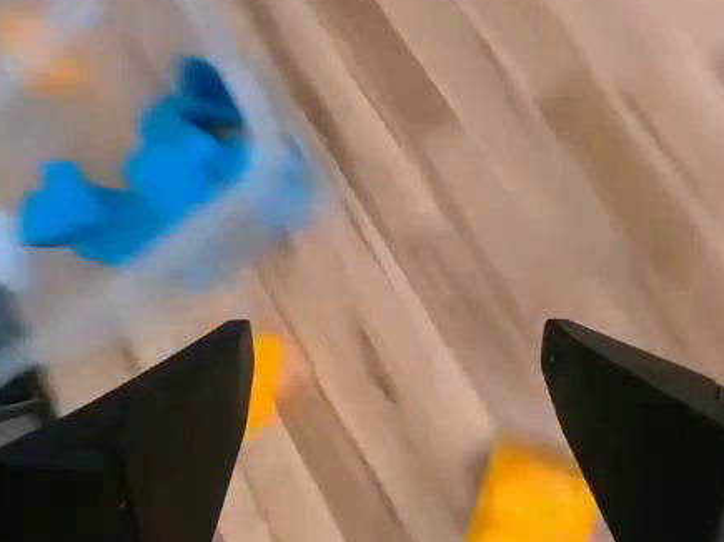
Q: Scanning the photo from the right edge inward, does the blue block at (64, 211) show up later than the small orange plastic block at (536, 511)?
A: yes
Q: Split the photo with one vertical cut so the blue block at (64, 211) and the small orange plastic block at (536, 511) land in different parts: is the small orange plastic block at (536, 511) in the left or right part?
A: right
